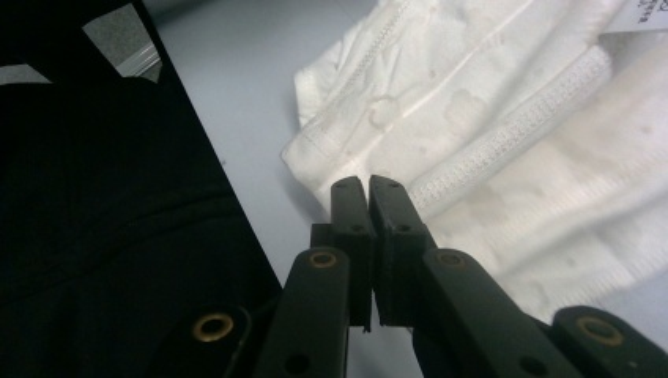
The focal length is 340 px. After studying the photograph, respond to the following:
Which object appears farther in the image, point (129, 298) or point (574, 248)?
point (129, 298)

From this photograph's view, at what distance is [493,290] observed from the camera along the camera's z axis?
0.203 feet

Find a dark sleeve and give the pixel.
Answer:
(109, 237)

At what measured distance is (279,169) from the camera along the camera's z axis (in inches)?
7.06

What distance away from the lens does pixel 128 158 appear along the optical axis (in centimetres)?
23.4

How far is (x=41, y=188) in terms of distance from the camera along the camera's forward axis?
233 mm

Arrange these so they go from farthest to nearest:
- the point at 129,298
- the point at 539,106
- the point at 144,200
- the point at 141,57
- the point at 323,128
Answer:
1. the point at 141,57
2. the point at 144,200
3. the point at 129,298
4. the point at 323,128
5. the point at 539,106

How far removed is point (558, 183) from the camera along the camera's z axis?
5.55 inches

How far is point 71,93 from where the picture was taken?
0.271 m

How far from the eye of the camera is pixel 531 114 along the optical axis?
12.0 centimetres

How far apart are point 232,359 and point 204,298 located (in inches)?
5.86

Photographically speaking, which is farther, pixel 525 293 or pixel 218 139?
pixel 218 139

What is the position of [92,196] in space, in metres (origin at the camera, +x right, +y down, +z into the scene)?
(-0.159, 0.005, 0.224)

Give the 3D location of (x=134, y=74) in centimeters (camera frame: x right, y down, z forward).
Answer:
(-65.5, -37.5, 112.3)

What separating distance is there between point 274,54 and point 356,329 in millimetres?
155

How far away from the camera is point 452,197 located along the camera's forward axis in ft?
0.433

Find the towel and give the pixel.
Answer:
(503,142)

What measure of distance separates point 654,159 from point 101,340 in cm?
27.2
